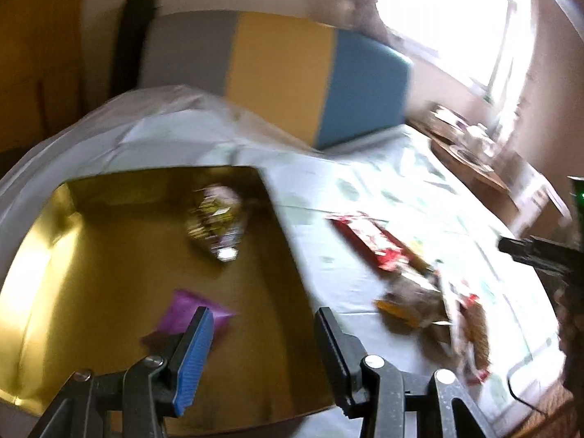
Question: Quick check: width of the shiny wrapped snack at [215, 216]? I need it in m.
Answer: 0.061 m

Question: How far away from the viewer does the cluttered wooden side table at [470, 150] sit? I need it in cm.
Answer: 84.8 cm

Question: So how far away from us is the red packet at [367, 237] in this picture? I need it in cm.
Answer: 31.7 cm

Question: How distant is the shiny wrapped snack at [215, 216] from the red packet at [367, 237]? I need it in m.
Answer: 0.199 m

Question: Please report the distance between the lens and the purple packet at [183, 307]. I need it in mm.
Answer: 189 mm

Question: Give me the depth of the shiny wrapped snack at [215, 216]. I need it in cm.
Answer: 25.2 cm

